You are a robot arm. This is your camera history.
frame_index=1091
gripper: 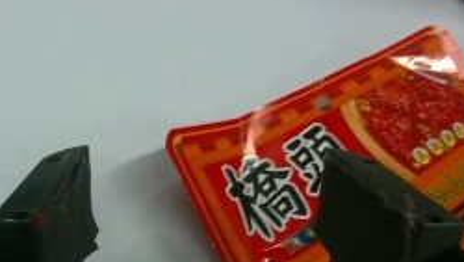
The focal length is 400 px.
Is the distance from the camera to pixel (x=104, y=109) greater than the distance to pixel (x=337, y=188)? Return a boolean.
True
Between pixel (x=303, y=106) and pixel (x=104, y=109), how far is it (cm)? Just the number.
9.1
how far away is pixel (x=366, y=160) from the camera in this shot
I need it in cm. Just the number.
9.9
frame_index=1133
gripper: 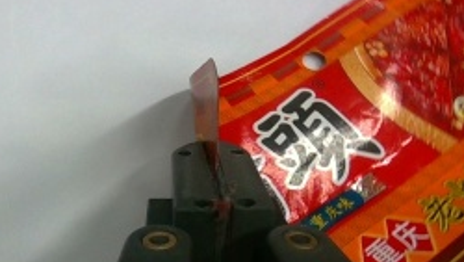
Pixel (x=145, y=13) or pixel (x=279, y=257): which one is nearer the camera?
pixel (x=279, y=257)
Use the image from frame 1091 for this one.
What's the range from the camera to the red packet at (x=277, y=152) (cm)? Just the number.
17.3
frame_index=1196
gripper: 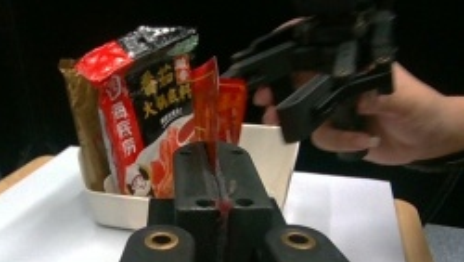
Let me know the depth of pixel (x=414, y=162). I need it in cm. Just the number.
36.3
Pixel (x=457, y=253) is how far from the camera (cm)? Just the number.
150.6
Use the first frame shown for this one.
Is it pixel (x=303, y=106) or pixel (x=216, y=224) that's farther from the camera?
pixel (x=303, y=106)
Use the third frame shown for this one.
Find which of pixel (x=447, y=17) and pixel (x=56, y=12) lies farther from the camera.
pixel (x=56, y=12)
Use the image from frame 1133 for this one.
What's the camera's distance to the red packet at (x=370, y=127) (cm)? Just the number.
13.1
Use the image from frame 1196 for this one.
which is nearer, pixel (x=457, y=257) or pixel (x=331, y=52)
pixel (x=331, y=52)
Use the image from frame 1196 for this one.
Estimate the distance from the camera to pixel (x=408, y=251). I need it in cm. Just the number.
45.6
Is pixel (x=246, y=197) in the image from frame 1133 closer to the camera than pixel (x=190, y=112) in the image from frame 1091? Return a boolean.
True
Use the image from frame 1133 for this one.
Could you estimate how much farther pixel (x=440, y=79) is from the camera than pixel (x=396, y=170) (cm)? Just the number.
2.8
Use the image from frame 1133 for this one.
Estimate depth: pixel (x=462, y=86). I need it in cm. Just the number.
15.1
